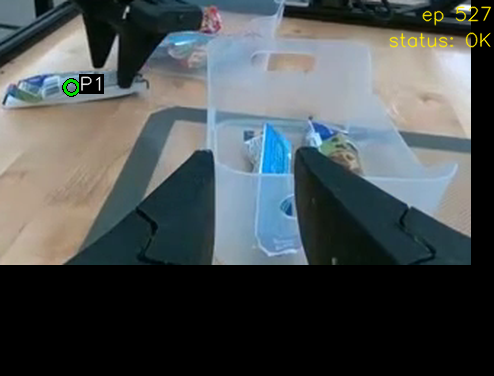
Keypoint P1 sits 0.37 metres from the gripper's fingertips.
